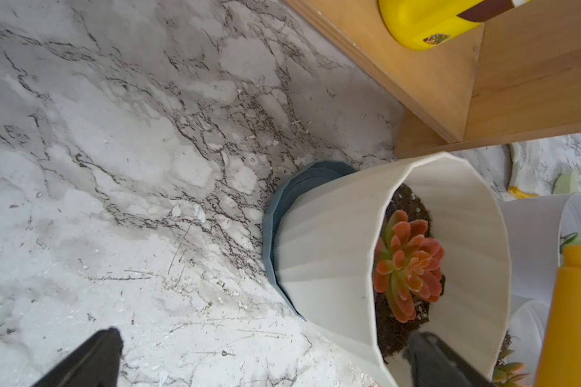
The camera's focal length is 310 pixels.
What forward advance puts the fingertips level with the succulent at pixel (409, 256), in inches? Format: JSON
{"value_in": 3.3}
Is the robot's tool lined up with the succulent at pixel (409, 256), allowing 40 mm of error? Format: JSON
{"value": false}
